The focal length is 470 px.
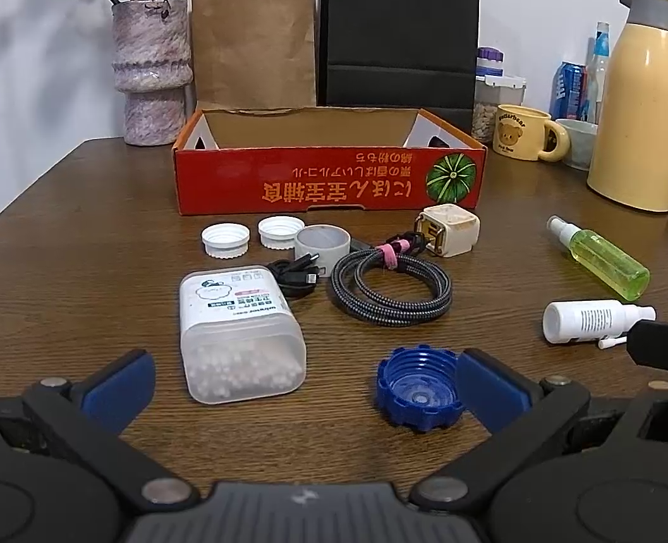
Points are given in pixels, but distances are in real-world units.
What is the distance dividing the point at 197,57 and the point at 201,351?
0.65 metres

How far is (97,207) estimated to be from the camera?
0.49m

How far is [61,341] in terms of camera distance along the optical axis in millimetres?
284

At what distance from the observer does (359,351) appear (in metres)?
0.30

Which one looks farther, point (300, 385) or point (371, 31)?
point (371, 31)

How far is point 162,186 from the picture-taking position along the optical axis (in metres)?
0.55

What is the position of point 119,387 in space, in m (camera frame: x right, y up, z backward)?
(-0.056, -0.031, -0.112)

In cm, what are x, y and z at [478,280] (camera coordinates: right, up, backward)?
(12.1, -0.8, -38.3)

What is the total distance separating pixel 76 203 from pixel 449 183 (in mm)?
430

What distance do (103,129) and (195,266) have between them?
0.58m

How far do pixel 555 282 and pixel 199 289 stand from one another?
0.29 m

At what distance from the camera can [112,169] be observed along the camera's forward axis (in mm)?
614

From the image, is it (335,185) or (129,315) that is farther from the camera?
(335,185)

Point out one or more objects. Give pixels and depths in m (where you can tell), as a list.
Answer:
- brown wooden desk [12, 258]: 0.376 m
- clear cotton-swab box [239, 334]
- small black cord [293, 274]
- grey tape roll [321, 245]: 0.395 m
- blue ridged cap [419, 387]: 0.257 m

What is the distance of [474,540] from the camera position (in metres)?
0.05

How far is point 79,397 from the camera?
0.10m

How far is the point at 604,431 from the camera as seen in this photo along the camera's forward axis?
0.09 m

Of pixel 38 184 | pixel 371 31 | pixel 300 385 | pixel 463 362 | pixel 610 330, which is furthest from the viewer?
pixel 371 31
